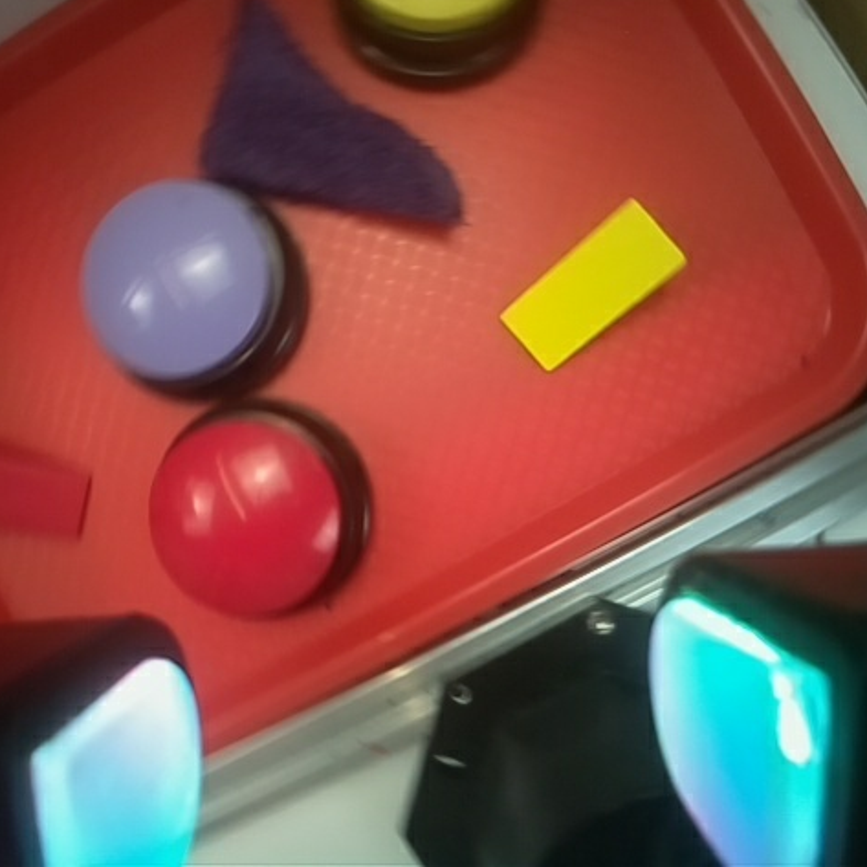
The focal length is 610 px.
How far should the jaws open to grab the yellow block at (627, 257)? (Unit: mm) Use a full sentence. For the yellow block at (627, 257), the width is 31 mm.
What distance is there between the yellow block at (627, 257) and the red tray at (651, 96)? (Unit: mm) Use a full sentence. The vector from the yellow block at (627, 257) to the red tray at (651, 96) has a length of 81 mm.
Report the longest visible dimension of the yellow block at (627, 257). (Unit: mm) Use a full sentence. In the real world, the longest dimension of the yellow block at (627, 257) is about 67 mm.
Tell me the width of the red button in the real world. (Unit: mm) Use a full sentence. The red button measures 71 mm across.
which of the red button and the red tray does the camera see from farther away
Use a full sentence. Out of the red button and the red tray, the one further from the camera is the red tray.
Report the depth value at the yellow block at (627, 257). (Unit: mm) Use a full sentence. From where the picture was taken, the yellow block at (627, 257) is about 228 mm away.
